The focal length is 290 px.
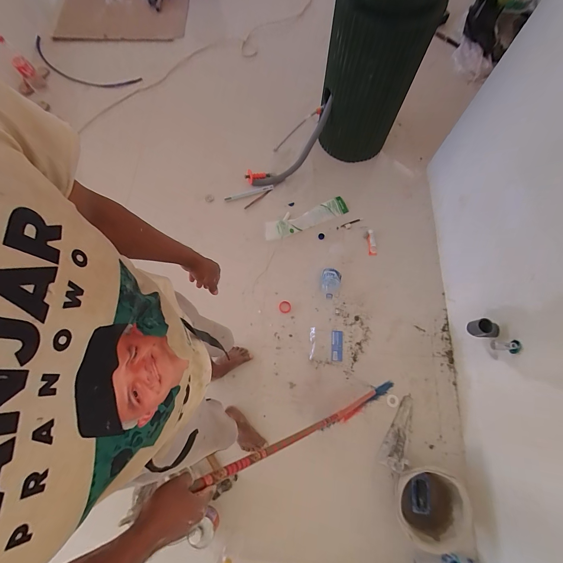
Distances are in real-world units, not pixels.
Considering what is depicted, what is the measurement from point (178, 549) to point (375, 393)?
43.82 inches

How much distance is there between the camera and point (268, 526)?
1.146 metres

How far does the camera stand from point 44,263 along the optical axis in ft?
0.632

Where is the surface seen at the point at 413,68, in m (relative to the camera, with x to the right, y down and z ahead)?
(0.606, -0.975, 1.337)

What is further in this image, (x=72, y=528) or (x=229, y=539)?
(x=229, y=539)

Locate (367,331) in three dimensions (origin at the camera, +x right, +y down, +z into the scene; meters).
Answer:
(0.411, 0.236, 1.388)

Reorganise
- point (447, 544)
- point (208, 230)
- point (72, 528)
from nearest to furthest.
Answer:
point (72, 528) < point (447, 544) < point (208, 230)

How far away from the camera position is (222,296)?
1428mm

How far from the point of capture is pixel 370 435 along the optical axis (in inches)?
49.16

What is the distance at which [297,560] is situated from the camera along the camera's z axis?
1.083m

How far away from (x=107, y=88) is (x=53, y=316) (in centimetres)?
223.4

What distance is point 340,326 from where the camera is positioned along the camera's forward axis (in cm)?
139.3

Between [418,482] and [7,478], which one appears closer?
[7,478]

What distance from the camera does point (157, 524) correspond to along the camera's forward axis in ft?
1.256

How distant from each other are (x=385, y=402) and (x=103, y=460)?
1275mm

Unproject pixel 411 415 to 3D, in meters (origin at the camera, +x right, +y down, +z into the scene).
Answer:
(0.563, 0.581, 1.268)

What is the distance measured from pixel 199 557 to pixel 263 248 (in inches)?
55.63

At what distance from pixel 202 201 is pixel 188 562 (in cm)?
171.9

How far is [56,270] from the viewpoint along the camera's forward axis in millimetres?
199

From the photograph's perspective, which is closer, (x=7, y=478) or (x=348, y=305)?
(x=7, y=478)

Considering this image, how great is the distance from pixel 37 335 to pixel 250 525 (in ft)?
4.434

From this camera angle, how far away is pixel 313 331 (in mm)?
1377

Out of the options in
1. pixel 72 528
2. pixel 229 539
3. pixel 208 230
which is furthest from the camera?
pixel 208 230
